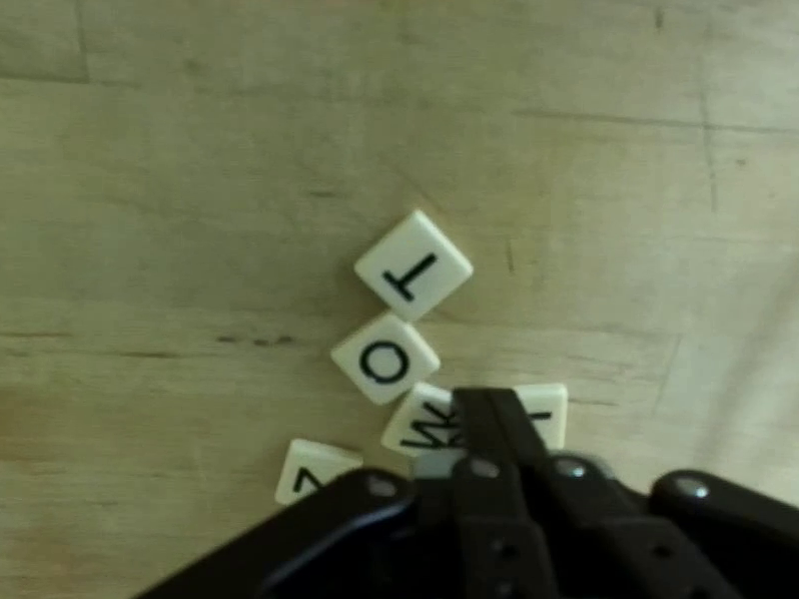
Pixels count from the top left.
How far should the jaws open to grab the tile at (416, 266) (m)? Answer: 0.019 metres
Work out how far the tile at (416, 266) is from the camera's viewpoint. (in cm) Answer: 15.5 centimetres
